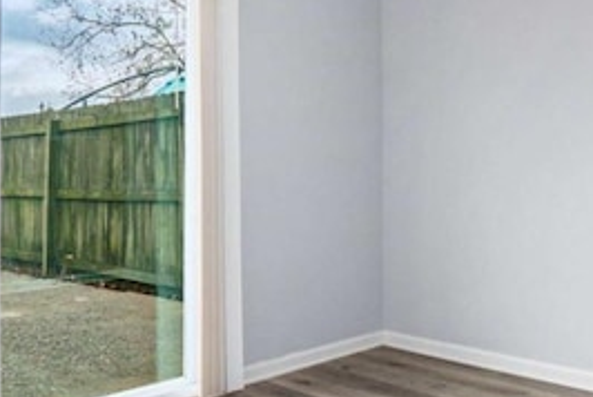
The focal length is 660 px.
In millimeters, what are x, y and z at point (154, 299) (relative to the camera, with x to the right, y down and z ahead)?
(-691, 511, 3681)

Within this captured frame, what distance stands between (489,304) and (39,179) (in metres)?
2.42

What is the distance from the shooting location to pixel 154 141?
143 inches

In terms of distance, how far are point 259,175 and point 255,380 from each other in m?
1.12

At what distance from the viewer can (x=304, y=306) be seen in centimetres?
402

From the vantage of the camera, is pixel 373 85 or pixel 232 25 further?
pixel 373 85

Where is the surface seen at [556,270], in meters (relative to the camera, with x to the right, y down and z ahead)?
(1.41, 0.40, 3.43)

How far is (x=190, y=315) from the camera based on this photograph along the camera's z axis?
12.0ft

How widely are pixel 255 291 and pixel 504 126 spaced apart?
168 cm

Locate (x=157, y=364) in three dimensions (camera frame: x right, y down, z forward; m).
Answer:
(-0.67, 0.84, 3.68)

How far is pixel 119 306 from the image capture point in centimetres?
360

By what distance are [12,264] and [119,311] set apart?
61cm

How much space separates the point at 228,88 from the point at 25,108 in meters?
0.93

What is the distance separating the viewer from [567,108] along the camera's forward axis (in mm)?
3337

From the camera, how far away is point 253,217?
3783 millimetres

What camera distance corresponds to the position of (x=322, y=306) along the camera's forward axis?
13.5 ft

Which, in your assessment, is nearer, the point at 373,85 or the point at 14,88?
the point at 14,88

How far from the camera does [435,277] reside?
4.09 meters

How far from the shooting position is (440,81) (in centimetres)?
400

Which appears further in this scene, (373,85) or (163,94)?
(373,85)

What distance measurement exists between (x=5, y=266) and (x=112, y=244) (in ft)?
1.72
